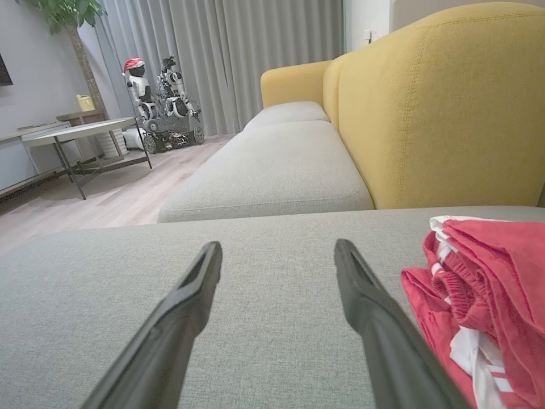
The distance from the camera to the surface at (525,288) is 17.3 cm.
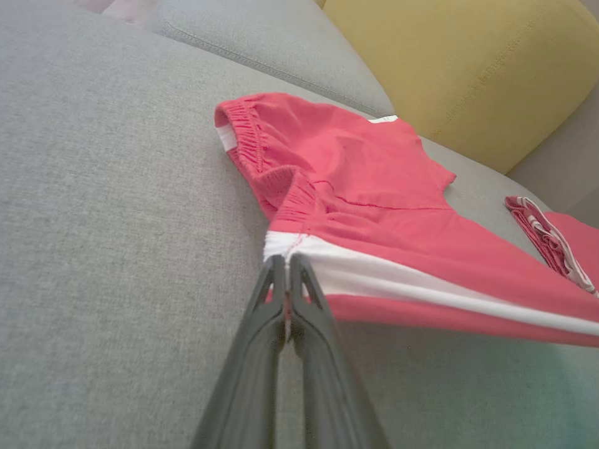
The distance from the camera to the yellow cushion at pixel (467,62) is 64.5 cm.
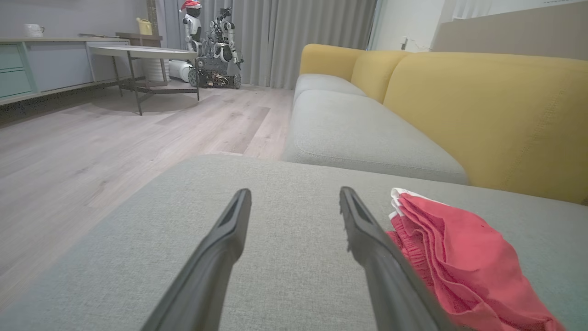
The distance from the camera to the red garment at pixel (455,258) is 21.5 cm.
